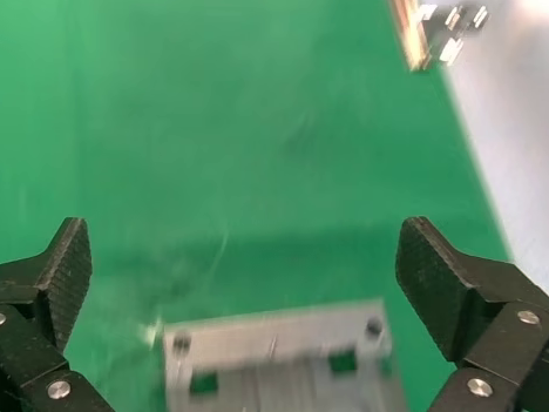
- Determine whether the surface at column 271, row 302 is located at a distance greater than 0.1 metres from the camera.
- yes
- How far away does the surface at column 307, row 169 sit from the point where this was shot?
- Roughly 0.305 metres.
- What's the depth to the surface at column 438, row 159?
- Its depth is about 0.330 metres.
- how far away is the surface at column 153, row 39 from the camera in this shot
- The camera is 0.316 metres from the surface at column 153, row 39.
